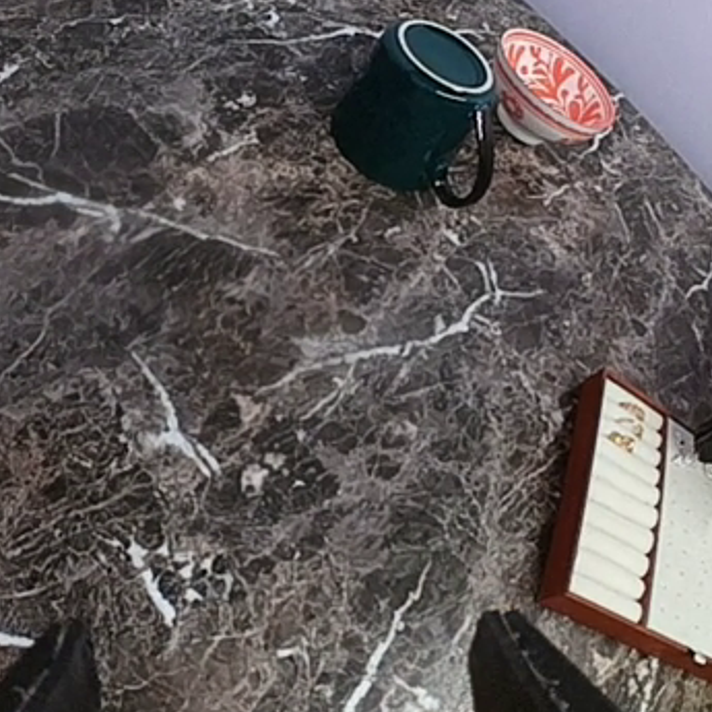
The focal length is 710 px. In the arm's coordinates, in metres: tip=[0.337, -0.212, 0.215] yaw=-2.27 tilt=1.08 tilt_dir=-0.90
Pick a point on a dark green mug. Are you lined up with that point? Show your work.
Dark green mug: at (424, 91)
Spot straight below the gripper: (109, 695)
Error right in the picture ≈ 0.138 m
Error up in the picture ≈ 0.318 m
Picture right, in the arm's axes = (cos(yaw), sin(yaw)) = (cos(-2.27), sin(-2.27)) = (-0.644, -0.765)
Picture up, in the arm's axes = (-sin(yaw), cos(yaw)) = (0.765, -0.644)
Move = error right * picture right + error up * picture up = 0.138 * (-0.644, -0.765) + 0.318 * (0.765, -0.644) = (0.154, -0.310) m
New position = tip + move = (0.337, -0.212) + (0.154, -0.310) = (0.491, -0.522) m
Length of the move = sqrt(0.154^2 + (-0.310)^2) = 0.346 m
Lined up (within 0.02 m)? 0.346 >= 0.02, so no
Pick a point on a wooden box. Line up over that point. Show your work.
Wooden box: at (671, 545)
Spot straight below the gripper: (109, 695)
Error right in the picture ≈ 0.312 m
Error up in the picture ≈ 0.069 m
Picture right, in the arm's axes = (cos(yaw), sin(yaw)) = (cos(-2.27), sin(-2.27)) = (-0.644, -0.765)
Picture up, in the arm's axes = (-sin(yaw), cos(yaw)) = (0.765, -0.644)
Move = error right * picture right + error up * picture up = 0.312 * (-0.644, -0.765) + 0.069 * (0.765, -0.644) = (-0.148, -0.283) m
New position = tip + move = (0.337, -0.212) + (-0.148, -0.283) = (0.189, -0.495) m
Length of the move = sqrt((-0.148)^2 + (-0.283)^2) = 0.319 m
Lined up before moving (within 0.02 m)? 0.319 >= 0.02, so no
